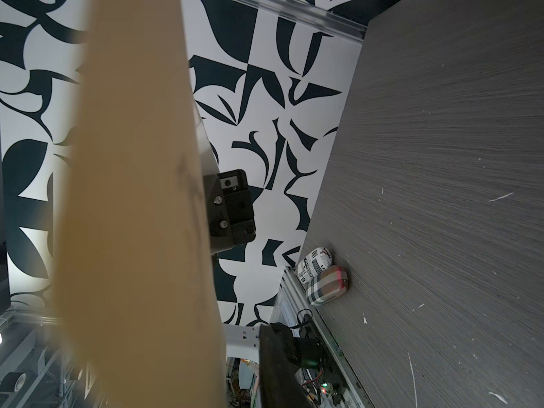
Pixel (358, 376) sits 477 mm from the camera.
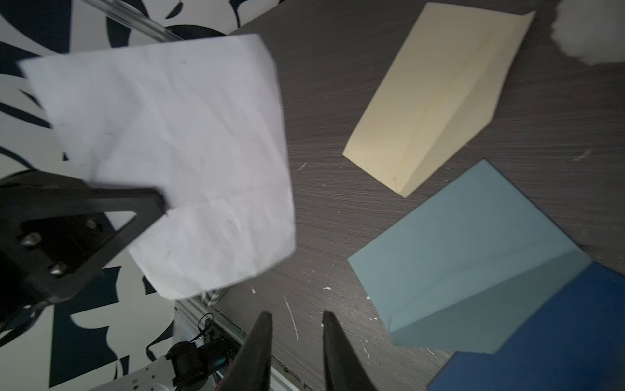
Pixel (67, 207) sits 118 mm from the camera.
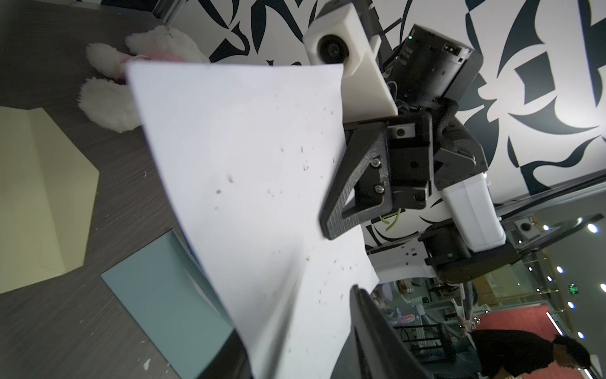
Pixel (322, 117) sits 118 mm from the camera.
